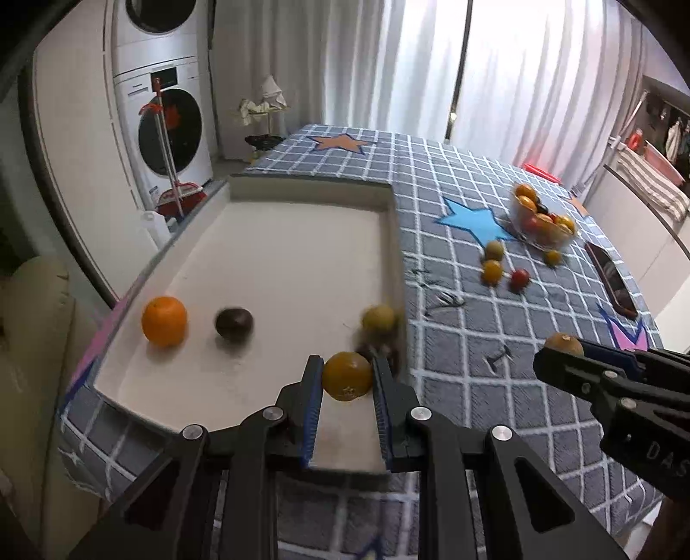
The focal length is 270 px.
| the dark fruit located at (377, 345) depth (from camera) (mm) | 172 |
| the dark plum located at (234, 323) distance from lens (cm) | 16.5 |
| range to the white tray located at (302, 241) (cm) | 25.9 |
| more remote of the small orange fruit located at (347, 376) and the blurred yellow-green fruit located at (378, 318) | blurred yellow-green fruit |
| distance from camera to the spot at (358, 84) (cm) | 119.7 |
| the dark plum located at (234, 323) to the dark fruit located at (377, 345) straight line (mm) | 96 |
